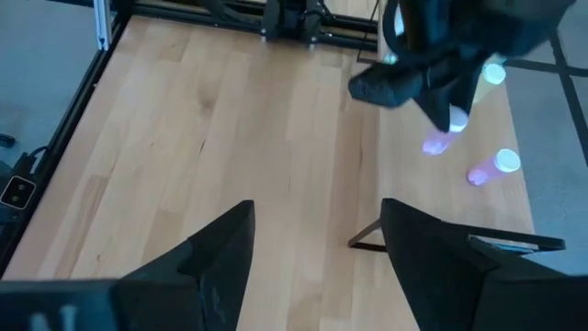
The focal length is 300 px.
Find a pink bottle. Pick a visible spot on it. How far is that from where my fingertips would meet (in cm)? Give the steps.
Where the fingertips would meet: pixel (321, 214), depth ~ 10.9 cm
Pink bottle: pixel (503, 164), depth ~ 32.7 cm
Forward = object depth - fingertip depth = 32.7 - 10.9 = 21.8 cm
Right of the fingertips ~ 22.5 cm
Down from the fingertips ~ -1.8 cm
Distance = sqrt(forward**2 + right**2 + down**2) = sqrt(21.8**2 + 22.5**2 + (-1.8)**2) = 31.4 cm
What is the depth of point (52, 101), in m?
1.499
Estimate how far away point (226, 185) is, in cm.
51.0
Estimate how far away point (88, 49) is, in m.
1.639
